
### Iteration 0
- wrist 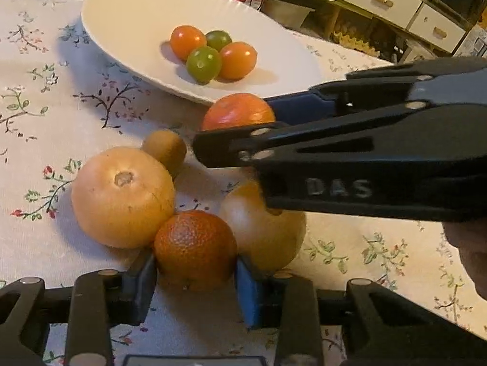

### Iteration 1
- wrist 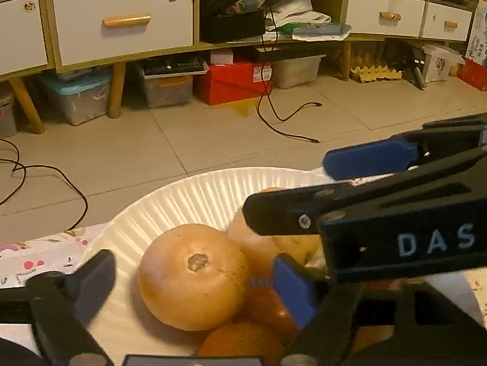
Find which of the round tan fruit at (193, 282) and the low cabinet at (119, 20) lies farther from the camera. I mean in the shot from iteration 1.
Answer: the low cabinet
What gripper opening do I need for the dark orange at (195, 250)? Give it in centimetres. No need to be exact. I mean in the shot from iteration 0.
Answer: 3 centimetres
